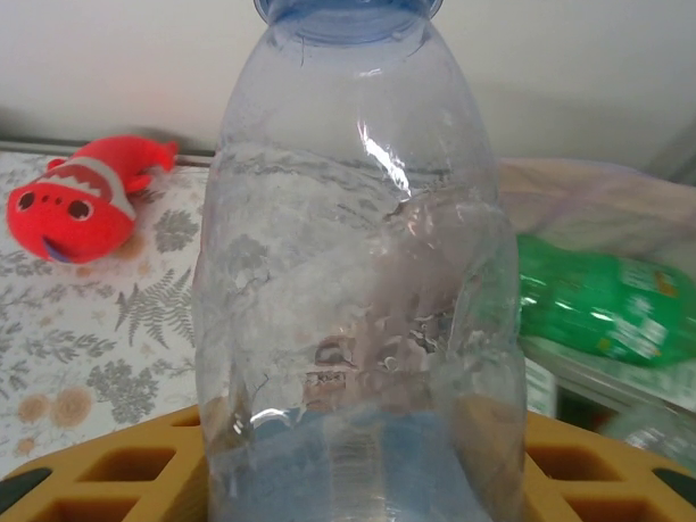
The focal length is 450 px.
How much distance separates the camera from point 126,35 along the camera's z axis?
490 mm

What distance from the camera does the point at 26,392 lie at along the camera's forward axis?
0.484 m

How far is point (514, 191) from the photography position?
248 mm

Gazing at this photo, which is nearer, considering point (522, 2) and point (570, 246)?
point (570, 246)

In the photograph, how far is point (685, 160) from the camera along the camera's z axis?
21.05 inches

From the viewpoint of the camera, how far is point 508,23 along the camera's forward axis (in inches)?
16.80

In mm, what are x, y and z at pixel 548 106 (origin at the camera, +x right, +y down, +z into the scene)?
(233, -180, 516)

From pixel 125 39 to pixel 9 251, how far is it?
304 mm

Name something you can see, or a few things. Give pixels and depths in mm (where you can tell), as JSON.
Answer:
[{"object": "green bottle", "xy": [602, 308], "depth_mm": 241}, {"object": "clear bottle", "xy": [357, 270]}]

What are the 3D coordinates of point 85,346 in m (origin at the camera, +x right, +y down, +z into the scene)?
(-0.298, 0.097, 0.505)

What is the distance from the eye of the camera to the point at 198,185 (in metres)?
0.595

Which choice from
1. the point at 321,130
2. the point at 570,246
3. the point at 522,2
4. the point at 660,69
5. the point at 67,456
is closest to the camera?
the point at 67,456

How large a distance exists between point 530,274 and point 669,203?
7.7cm

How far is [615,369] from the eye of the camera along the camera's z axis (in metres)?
0.256

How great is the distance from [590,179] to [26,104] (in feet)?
2.330

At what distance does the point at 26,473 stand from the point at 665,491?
0.285 ft

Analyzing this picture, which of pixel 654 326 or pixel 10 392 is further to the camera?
pixel 10 392

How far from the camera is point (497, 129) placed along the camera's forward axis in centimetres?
55.9
